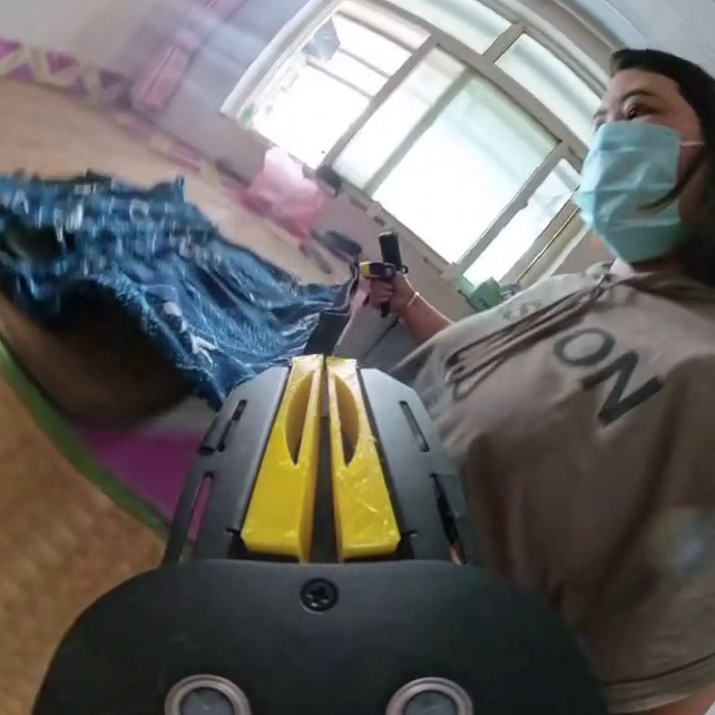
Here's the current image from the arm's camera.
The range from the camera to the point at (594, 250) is 2.02 metres.
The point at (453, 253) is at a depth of 2.33 metres.
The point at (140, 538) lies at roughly 0.20 metres from the camera.
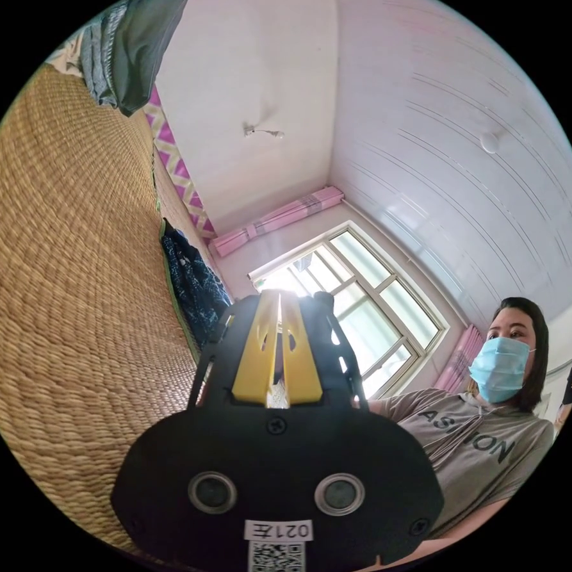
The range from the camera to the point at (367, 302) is 2.78 metres.
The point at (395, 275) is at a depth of 2.94 metres.
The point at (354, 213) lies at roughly 3.39 metres from the camera.
